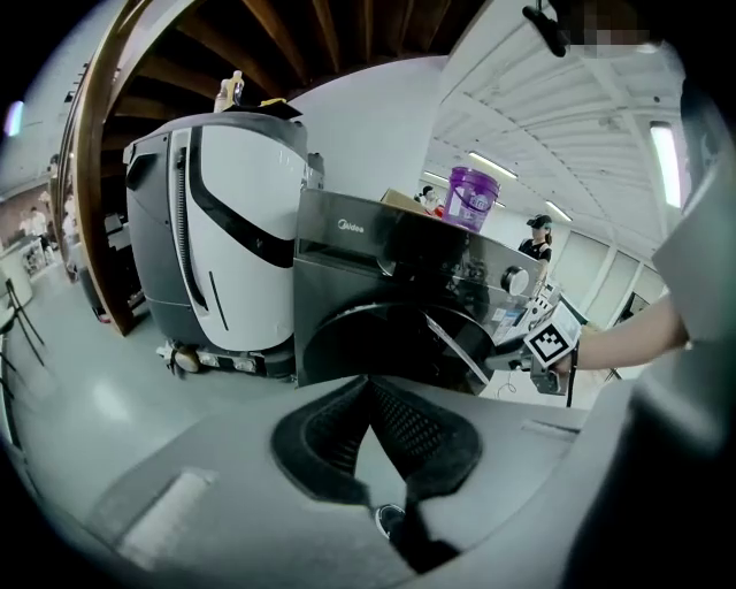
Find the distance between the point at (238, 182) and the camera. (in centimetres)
35.5 cm
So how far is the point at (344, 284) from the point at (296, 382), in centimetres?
72.1 cm
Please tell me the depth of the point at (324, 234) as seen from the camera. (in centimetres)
30.5 cm
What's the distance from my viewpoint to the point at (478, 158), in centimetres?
272.6 cm
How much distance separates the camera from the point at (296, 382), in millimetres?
793 mm
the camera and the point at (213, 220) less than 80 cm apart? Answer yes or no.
yes
